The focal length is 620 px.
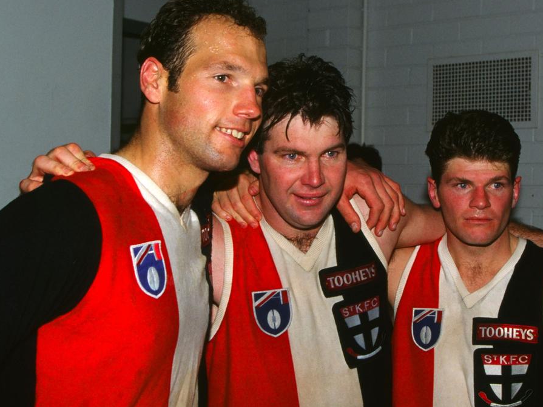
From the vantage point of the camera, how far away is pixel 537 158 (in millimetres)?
4614

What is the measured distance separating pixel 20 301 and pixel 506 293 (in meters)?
1.68

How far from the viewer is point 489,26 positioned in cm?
483

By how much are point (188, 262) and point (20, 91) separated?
1.64 m

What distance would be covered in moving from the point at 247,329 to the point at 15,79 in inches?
64.4

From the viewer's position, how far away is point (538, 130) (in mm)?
4621

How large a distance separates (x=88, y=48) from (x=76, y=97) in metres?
0.25

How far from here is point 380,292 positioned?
7.24ft

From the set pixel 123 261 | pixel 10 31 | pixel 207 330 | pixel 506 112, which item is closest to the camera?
pixel 123 261

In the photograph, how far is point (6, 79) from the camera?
2.80m

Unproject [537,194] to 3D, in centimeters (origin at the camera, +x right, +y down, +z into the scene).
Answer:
(204, -7, 460)

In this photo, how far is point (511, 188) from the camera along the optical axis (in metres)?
2.26

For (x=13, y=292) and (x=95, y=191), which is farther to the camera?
(x=95, y=191)

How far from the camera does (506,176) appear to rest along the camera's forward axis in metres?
2.23

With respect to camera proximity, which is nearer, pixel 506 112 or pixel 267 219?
pixel 267 219

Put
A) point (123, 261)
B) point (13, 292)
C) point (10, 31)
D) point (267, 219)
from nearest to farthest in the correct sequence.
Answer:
point (13, 292)
point (123, 261)
point (267, 219)
point (10, 31)

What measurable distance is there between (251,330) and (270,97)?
0.80 m

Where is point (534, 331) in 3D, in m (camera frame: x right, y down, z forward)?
(0.92, 0.45, 2.10)

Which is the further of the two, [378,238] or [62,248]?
[378,238]

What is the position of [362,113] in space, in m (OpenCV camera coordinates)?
(0.81, -0.80, 5.44)

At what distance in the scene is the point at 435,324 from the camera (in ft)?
7.30

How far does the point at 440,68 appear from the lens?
5068mm

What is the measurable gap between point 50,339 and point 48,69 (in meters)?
1.95
